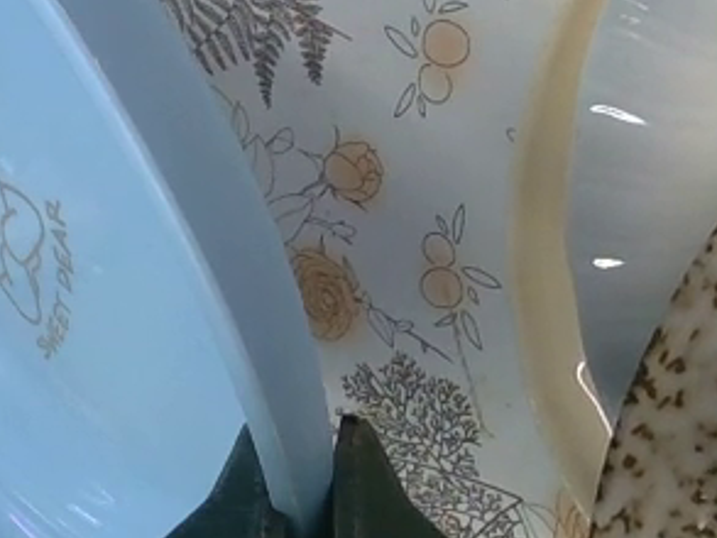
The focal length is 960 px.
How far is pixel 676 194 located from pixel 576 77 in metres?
0.057

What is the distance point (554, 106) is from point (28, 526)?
149 millimetres

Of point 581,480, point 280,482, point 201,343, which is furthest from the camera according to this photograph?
point 581,480

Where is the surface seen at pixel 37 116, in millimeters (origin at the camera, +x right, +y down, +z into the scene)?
(-48, -23, 145)

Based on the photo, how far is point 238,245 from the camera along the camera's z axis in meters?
0.096

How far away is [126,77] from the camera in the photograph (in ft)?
0.287

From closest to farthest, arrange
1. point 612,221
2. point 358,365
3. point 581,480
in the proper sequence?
point 612,221, point 581,480, point 358,365

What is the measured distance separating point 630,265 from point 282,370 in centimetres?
8.7

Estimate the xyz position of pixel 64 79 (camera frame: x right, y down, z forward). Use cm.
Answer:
(-4.1, -2.6, 13.3)

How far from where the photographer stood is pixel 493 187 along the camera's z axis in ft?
0.762

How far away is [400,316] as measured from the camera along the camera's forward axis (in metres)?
0.260

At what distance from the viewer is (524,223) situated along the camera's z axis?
0.742 feet

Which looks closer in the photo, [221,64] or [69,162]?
[69,162]

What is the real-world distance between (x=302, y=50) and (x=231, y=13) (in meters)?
0.027

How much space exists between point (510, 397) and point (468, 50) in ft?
0.283

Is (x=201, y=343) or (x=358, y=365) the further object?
(x=358, y=365)

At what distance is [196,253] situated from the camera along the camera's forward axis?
0.295 feet

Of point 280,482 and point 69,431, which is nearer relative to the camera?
point 280,482

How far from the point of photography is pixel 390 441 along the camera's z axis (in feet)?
0.899

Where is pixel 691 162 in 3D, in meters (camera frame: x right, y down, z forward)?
(0.054, -0.017, 0.160)

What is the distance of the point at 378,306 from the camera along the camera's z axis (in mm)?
263

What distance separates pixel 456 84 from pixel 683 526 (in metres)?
0.115

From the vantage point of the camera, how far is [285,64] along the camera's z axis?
0.261m
